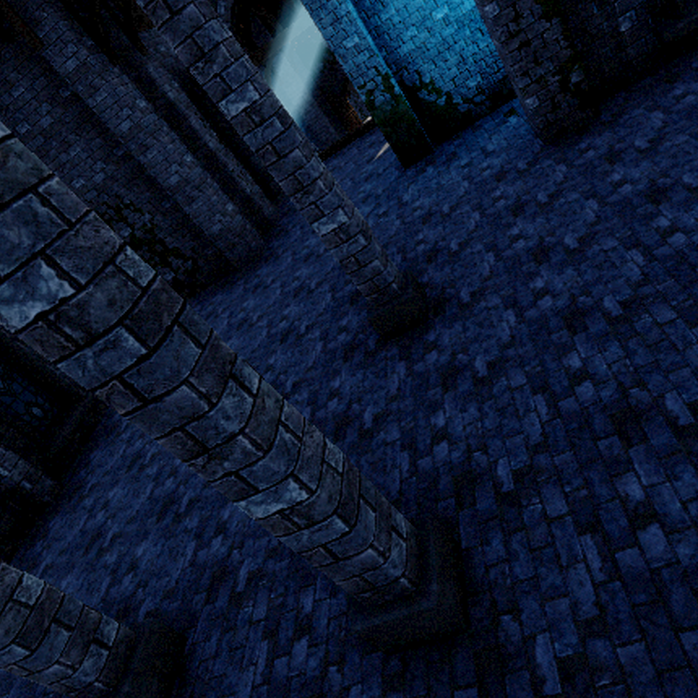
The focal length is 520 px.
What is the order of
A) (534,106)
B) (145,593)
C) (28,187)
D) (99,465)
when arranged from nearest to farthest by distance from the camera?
(28,187) → (145,593) → (534,106) → (99,465)

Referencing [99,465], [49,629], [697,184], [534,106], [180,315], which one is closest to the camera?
[180,315]

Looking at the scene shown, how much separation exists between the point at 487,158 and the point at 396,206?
2110 mm

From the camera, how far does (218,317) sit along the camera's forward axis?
40.9 ft

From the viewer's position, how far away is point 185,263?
1460cm

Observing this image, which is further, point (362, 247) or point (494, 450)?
point (362, 247)

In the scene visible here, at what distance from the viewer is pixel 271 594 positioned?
17.2 ft

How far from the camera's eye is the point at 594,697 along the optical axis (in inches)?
120

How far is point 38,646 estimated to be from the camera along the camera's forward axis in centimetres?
449

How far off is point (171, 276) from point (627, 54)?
12.1 metres

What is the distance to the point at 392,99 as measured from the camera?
1130 centimetres

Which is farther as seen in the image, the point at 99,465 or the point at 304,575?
the point at 99,465

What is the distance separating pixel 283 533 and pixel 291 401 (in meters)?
4.40

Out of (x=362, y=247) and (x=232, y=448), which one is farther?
(x=362, y=247)

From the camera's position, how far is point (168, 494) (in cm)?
789

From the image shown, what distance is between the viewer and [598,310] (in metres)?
5.17

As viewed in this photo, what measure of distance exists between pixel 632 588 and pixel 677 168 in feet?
17.0

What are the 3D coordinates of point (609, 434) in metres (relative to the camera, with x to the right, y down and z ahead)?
(2.15, 0.70, 4.13)

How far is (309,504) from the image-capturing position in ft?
10.2

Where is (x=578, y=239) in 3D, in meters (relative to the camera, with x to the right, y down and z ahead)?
(2.89, -1.38, 6.21)

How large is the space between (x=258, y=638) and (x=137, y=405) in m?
3.27

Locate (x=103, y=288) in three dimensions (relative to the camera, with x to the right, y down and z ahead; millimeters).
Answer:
(-1074, -274, 2396)

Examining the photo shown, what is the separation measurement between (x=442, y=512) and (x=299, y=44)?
28631mm
